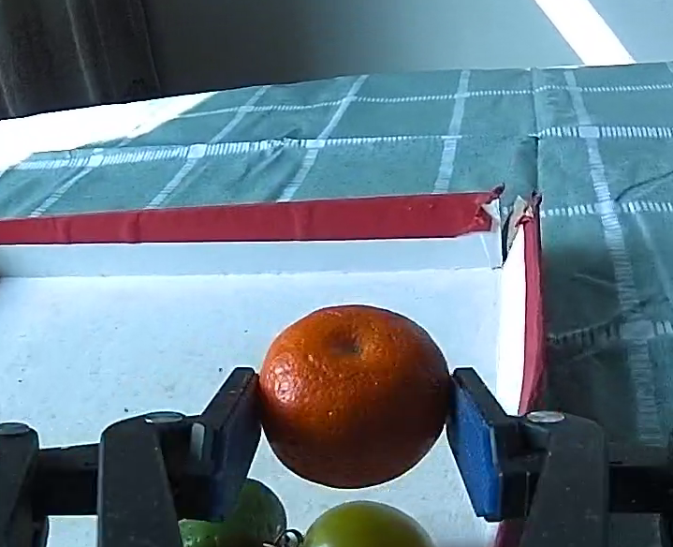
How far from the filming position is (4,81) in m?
1.018

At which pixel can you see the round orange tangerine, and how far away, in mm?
(357, 408), 123 mm

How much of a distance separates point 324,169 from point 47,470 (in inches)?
14.01

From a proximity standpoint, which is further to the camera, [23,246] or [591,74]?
[591,74]

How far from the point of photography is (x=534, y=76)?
53.6 cm

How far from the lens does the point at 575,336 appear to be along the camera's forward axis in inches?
9.87

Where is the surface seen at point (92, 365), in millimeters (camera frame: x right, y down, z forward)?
(-102, 40, 281)

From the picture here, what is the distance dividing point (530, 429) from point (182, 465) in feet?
0.167

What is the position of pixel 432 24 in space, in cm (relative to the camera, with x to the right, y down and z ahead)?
(15.0, -38.7, 104.2)

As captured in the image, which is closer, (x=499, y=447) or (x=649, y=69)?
(x=499, y=447)

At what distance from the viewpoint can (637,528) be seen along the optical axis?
16.1cm

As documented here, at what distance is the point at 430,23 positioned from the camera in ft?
3.425

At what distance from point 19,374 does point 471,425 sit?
23.4 centimetres

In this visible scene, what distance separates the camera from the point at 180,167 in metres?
0.472

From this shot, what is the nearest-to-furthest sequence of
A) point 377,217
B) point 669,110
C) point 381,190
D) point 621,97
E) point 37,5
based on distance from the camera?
1. point 377,217
2. point 381,190
3. point 669,110
4. point 621,97
5. point 37,5

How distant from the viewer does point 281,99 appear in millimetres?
571

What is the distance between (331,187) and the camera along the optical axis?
1.321 feet

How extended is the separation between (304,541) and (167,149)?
381mm
